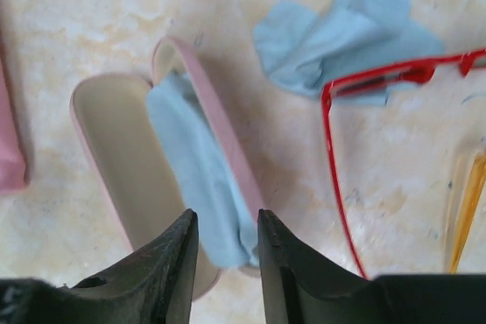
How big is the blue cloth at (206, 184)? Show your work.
Physical span ~ 13.4 cm
Opposite edges: (160, 83), (242, 264)
Span in pixels = sqrt((242 - 160)**2 + (264 - 83)**2) = 199 px
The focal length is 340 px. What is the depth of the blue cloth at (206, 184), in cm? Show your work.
Depth = focal length * physical span / span in pixels = 340 * 13.4 / 199 = 22.9 cm
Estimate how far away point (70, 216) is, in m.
0.273
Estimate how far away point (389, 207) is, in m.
0.231
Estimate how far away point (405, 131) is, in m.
0.226
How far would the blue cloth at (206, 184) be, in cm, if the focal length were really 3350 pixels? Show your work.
Depth = focal length * physical span / span in pixels = 3350 * 13.4 / 199 = 225.6 cm
